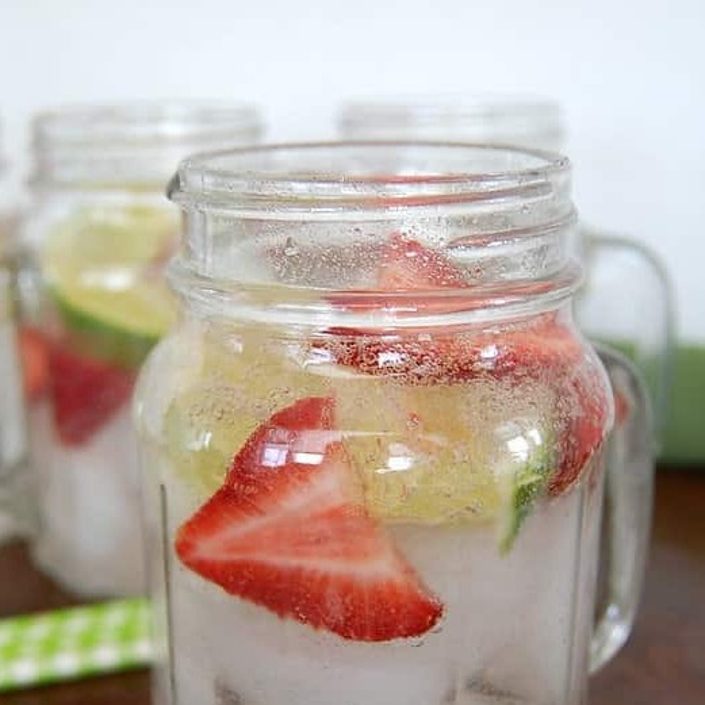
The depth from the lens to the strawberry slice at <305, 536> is 13 in.
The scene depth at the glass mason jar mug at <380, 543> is 13 in.
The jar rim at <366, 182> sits 13 in from the camera.
